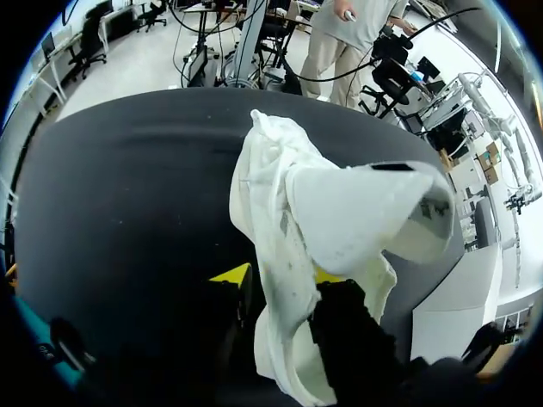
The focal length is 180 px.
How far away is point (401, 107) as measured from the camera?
1.533 m

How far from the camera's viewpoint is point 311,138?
24.8 centimetres

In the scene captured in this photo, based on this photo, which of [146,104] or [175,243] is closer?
[175,243]

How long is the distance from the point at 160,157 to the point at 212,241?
0.392ft

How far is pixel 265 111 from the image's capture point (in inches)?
9.71

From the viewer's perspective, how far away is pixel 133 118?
0.190 meters

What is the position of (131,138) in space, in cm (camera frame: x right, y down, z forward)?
(-19.1, -8.7, 17.9)

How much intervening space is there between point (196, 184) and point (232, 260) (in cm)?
8.9

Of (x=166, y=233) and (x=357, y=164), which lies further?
(x=357, y=164)

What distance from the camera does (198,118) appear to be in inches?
8.43

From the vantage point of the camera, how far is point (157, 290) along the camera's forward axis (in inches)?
5.40

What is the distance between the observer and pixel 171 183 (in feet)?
0.580

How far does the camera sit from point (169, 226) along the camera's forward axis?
0.162 meters

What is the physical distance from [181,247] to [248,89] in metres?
0.256

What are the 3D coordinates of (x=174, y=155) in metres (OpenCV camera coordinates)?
(-0.116, -0.057, 0.188)

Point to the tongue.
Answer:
(365, 214)

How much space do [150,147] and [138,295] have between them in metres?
0.173
